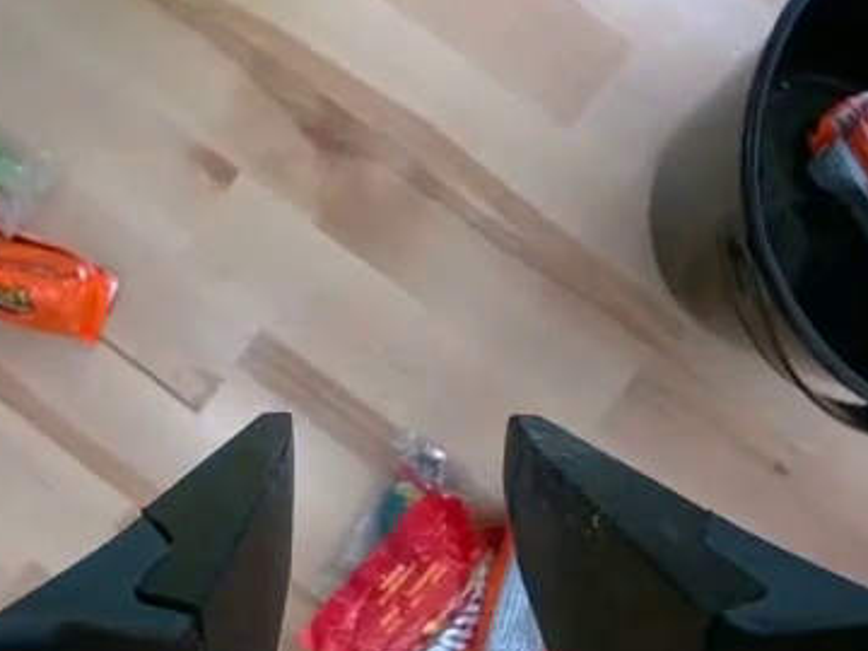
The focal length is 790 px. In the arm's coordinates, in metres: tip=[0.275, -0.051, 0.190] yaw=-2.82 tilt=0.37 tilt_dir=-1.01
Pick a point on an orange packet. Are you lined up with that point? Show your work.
Orange packet: at (15, 278)
Spot straight below the gripper: (418, 372)
Offset right in the image ~ -0.151 m
Offset up in the image ~ 0.036 m
Image right, in the arm's axes = (cos(yaw), sin(yaw)) = (cos(-2.82), sin(-2.82)) = (-0.949, -0.316)
Image up, in the arm's axes = (-sin(yaw), cos(yaw)) = (0.316, -0.949)
Move = offset right * image right + offset up * image up = -0.151 * (-0.949, -0.316) + 0.036 * (0.316, -0.949) = (0.155, 0.014) m
Target = tip + move = (0.275, -0.051) + (0.155, 0.014) = (0.430, -0.037) m
Length of the move = sqrt(0.155**2 + 0.014**2) = 0.156 m
Lined up (within 0.02 m)? 0.156 >= 0.02, so no
